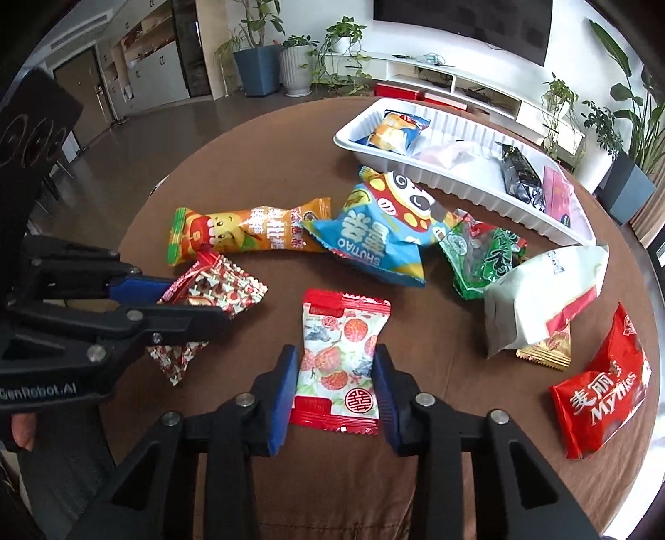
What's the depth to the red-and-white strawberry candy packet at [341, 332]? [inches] Looks like 4.5 inches.
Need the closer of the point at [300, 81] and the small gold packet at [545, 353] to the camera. The small gold packet at [545, 353] sits closer.
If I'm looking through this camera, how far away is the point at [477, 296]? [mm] Roughly 134 millimeters from the viewpoint.
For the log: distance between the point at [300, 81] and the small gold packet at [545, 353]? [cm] Around 238.9 centimeters.
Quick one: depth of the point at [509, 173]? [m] 0.206 meters.
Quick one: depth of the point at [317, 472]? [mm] Depth: 97 millimeters.
